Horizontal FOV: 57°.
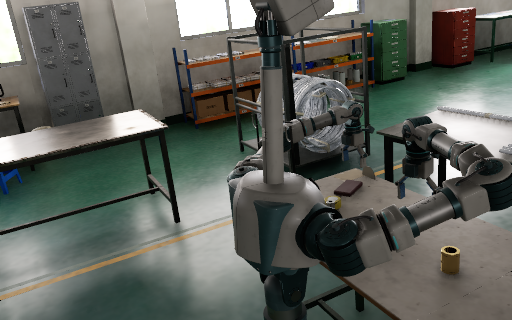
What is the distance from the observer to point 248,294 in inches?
109.48

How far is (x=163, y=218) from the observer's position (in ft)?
12.77

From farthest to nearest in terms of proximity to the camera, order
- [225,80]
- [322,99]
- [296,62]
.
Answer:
[296,62] > [225,80] > [322,99]

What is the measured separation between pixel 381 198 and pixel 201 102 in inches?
189.16

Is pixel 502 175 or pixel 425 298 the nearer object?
pixel 502 175

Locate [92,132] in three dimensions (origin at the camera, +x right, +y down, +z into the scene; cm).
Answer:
(-125.7, -21.1, 360.7)

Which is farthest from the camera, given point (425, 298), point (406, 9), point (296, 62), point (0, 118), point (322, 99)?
point (406, 9)

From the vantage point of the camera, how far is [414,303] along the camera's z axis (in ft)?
4.34

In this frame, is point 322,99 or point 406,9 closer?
point 322,99

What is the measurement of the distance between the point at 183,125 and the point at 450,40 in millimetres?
5073

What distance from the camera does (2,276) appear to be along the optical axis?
3288 mm

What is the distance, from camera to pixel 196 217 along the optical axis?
12.604 ft

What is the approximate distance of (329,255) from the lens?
99.5cm

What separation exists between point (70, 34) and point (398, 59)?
201.32 inches

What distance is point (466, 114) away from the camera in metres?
2.98

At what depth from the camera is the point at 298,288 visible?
1.23 meters

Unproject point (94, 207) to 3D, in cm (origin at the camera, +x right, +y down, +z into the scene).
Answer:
(-131.4, 38.6, 381.8)

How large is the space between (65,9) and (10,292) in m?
3.57

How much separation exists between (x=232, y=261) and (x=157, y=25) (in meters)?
4.29

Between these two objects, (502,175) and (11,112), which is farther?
(11,112)

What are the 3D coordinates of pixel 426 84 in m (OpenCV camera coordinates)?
(2.734, -1.211, 7.525)

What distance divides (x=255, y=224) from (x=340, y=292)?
1471 millimetres

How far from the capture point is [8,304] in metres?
2.95
